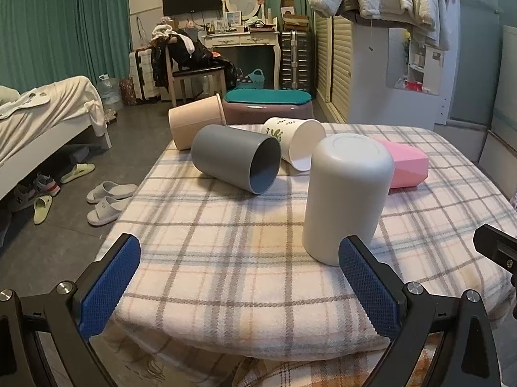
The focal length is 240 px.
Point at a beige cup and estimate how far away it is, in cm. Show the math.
Pixel: (187, 119)
Opposite edges: (171, 131), (223, 114)
Apparent size = sqrt((223 - 171)^2 + (131 - 114)^2) = 55 px
Actual size: about 8.8 cm
Distance = focal length * actual size / apparent size = 240 * 8.8 / 55 = 38.4 cm
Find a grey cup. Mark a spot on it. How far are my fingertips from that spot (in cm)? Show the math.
Where the fingertips would meet: pixel (238, 230), depth: about 13.1 cm
Grey cup: pixel (242, 158), depth: about 26.7 cm
Ahead = object depth - fingertip depth = 26.7 - 13.1 = 13.6 cm
Right of the fingertips: about 0.4 cm
Down from the fingertips: about -4.5 cm
Straight-line distance = sqrt(ahead^2 + right^2 + down^2) = sqrt(13.6^2 + 0.4^2 + (-4.5)^2) = 14.3 cm
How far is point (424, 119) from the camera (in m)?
1.124
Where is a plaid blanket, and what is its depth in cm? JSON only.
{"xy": [227, 284], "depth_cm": 19.0}
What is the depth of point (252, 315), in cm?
16.3
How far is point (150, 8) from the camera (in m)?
2.405
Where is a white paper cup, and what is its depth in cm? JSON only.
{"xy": [299, 137], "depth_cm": 30.9}
